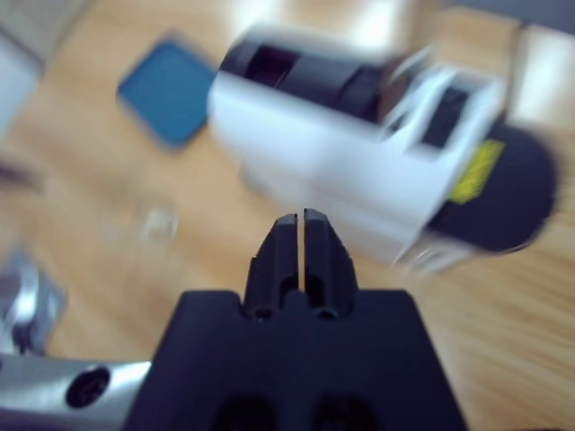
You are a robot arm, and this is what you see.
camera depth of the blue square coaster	508mm.
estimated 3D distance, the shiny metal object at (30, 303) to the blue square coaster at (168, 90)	452mm.
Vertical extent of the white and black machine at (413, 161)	221mm.
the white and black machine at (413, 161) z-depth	162mm.
